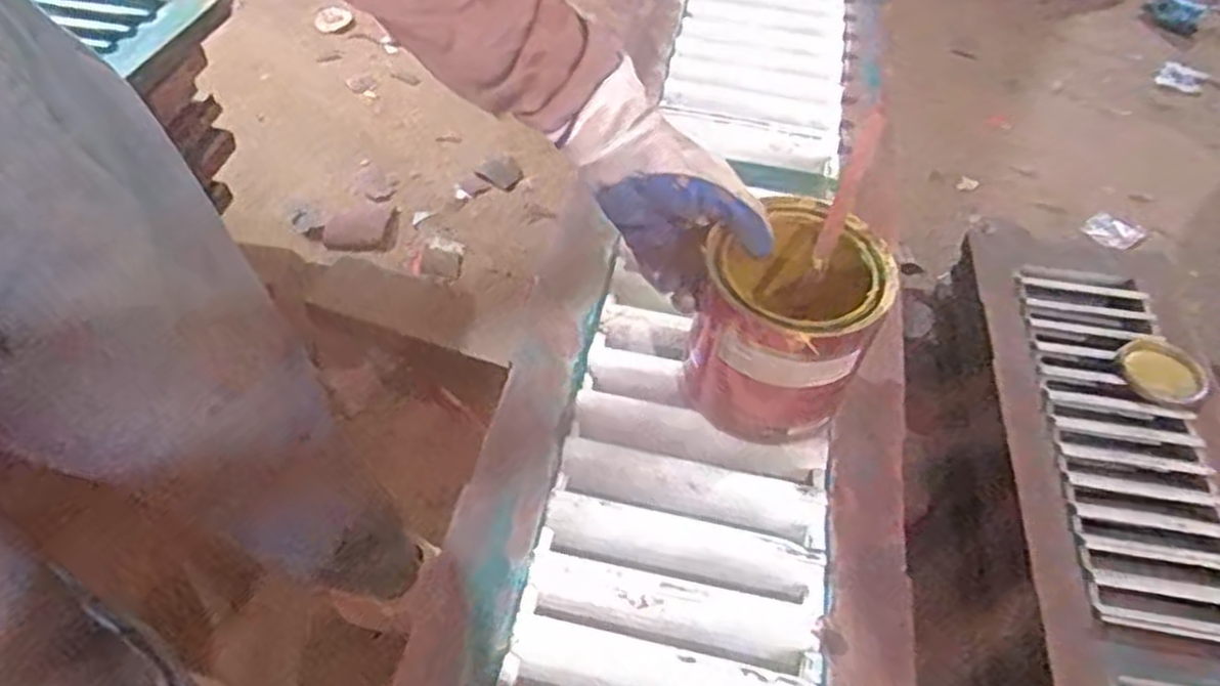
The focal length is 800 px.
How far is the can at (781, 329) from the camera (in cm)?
51.8
